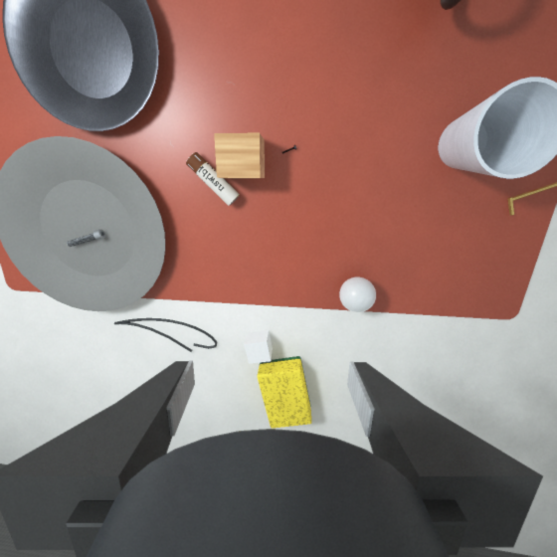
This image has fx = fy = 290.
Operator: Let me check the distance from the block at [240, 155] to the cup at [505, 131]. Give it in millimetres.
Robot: 260 millimetres
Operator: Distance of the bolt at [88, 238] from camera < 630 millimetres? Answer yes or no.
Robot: Yes
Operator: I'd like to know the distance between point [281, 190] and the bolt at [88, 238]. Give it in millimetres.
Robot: 245 millimetres
